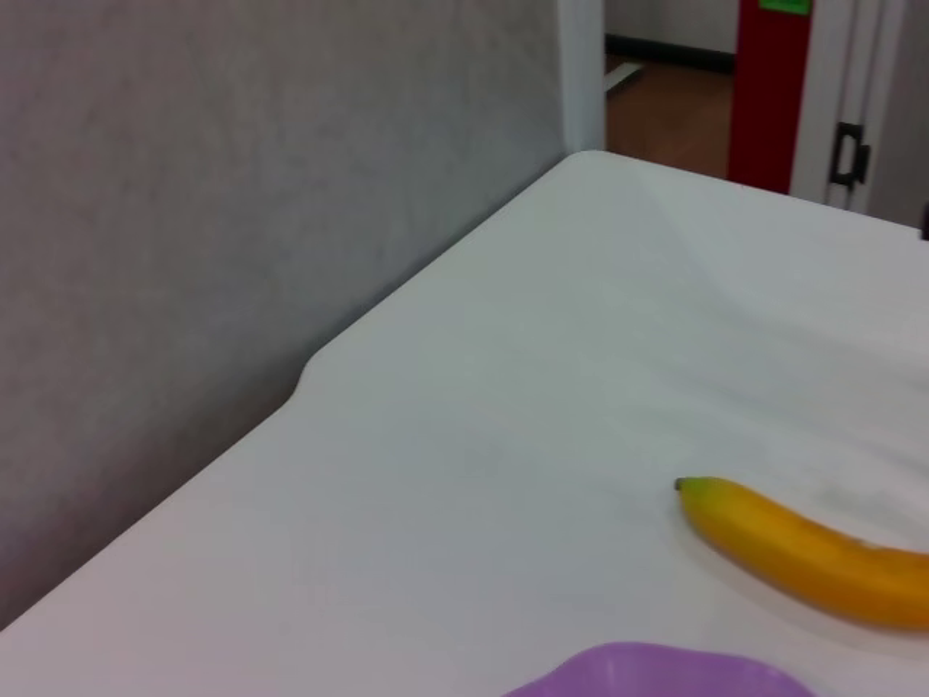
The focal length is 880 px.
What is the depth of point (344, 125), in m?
0.688
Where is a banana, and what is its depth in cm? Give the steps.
Pixel: (813, 558)
Endpoints: (788, 593), (815, 521)
Span in pixels = sqrt((815 - 788)**2 + (593 - 521)**2) = 77 px
Real span ~ 4.3 cm
Distance from the camera = focal length * real span / span in pixels = 880 * 4.3 / 77 = 49.1 cm
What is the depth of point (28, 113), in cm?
52.8
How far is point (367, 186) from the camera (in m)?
0.729
